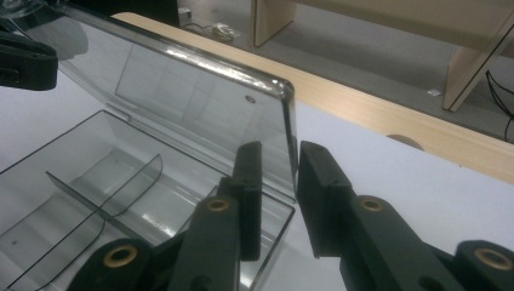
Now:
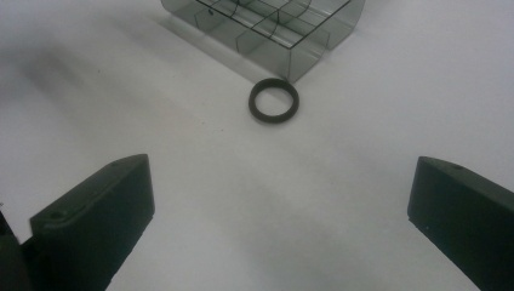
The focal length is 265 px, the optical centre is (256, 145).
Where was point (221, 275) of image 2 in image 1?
out of view
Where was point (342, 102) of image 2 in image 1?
out of view
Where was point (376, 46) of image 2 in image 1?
[316, 278]
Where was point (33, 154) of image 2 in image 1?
out of view
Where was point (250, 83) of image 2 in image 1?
out of view
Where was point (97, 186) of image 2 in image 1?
on the gripper
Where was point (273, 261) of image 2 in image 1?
out of view
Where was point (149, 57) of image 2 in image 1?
out of view
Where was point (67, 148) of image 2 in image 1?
out of view
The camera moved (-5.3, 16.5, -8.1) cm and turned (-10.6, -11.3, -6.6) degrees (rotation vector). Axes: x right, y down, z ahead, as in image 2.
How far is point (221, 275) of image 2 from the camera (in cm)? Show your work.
In image 1: out of view, so can't triangulate
Depth ~ 16.1 cm
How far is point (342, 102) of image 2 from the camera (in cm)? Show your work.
In image 1: out of view, so can't triangulate
Depth ~ 23.0 cm
